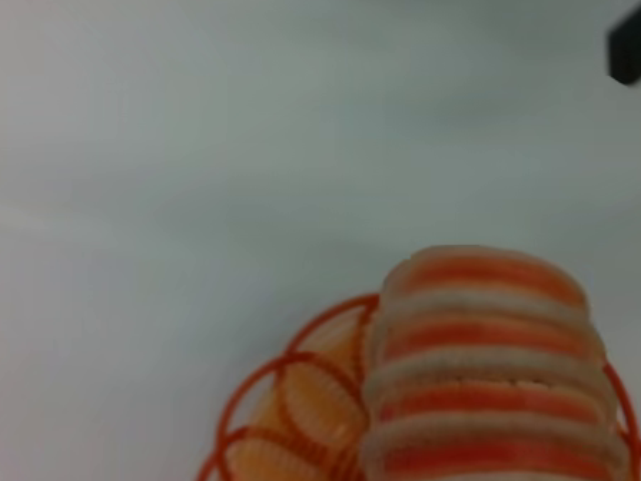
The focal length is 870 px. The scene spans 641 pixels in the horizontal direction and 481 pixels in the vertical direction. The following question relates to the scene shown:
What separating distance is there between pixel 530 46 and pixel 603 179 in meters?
0.083

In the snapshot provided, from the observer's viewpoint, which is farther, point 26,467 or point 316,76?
point 316,76

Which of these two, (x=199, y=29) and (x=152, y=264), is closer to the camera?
(x=152, y=264)

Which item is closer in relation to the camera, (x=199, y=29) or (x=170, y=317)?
(x=170, y=317)

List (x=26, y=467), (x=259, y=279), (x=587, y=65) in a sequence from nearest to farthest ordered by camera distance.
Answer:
(x=26, y=467)
(x=259, y=279)
(x=587, y=65)

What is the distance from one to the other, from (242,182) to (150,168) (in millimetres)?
43

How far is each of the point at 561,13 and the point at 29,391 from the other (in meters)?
0.292

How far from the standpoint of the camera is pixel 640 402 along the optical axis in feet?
1.001

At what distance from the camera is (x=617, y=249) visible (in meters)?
0.341

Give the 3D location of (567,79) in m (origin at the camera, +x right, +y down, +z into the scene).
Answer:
(0.110, -0.072, 0.394)

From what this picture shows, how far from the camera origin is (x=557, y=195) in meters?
0.358

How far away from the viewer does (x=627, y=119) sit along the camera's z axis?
377mm

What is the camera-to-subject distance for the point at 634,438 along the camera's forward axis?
11.42 inches

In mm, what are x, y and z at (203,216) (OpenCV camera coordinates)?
(-50, -10, 371)

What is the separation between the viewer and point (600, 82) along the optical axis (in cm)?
39.1

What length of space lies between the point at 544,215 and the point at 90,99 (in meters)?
0.218

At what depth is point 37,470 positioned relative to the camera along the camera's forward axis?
31.3cm

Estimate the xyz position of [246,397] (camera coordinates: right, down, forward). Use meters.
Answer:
(-0.027, 0.058, 0.320)

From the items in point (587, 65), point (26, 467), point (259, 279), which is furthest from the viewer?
point (587, 65)

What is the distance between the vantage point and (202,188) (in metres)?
0.379

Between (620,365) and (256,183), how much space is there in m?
0.164

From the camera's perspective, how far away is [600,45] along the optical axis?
0.404 meters

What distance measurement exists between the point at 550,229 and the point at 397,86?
0.335ft
